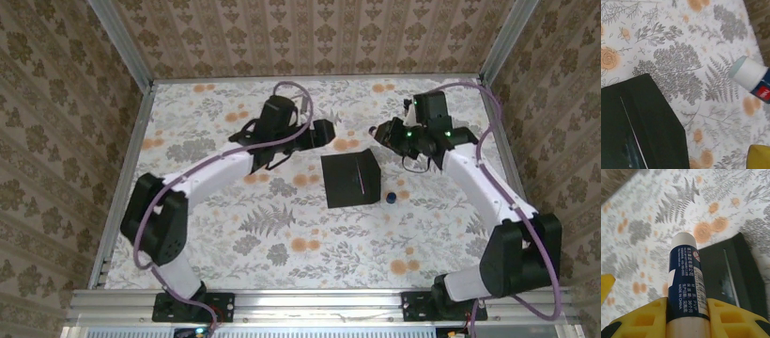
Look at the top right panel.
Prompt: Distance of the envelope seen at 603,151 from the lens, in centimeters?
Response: 25.3 centimeters

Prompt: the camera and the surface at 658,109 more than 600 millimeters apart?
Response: No

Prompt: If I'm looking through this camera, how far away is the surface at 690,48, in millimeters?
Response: 415 millimeters

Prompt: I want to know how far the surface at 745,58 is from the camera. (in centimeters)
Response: 19.5 centimeters

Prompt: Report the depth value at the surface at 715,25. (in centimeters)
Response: 49.1 centimeters

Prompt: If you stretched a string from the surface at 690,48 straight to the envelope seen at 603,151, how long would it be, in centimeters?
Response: 23.6 centimeters

